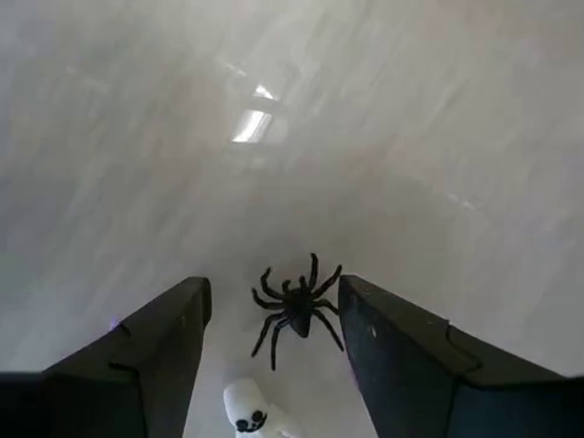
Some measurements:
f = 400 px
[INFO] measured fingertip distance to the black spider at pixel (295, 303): 1 centimetre
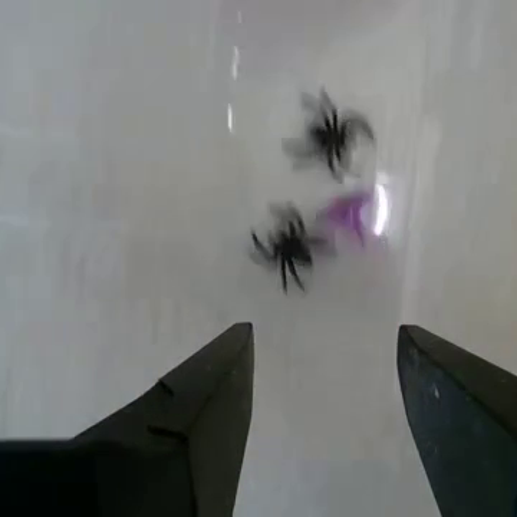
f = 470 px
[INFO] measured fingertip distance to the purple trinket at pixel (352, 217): 8 centimetres
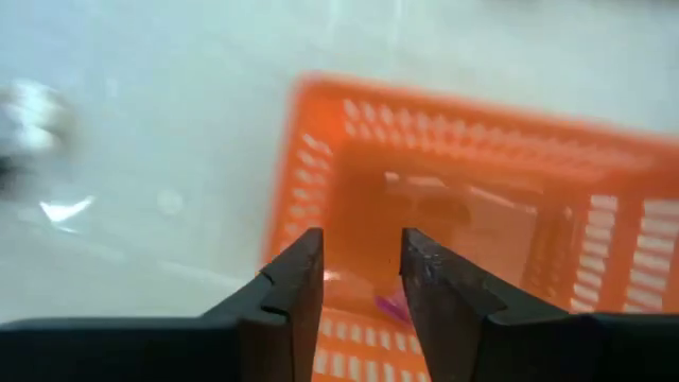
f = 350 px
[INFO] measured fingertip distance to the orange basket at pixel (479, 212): 9 centimetres
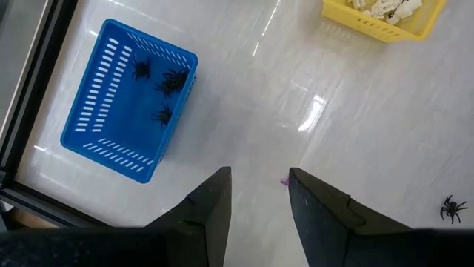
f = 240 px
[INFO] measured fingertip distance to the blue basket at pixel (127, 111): 26 centimetres
